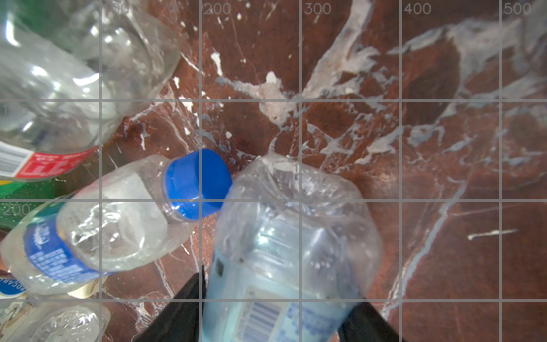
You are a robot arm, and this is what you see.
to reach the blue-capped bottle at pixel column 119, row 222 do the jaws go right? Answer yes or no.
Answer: no
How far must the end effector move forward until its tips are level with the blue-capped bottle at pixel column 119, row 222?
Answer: 0.4in
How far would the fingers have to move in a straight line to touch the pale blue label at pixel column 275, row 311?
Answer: 1.1in
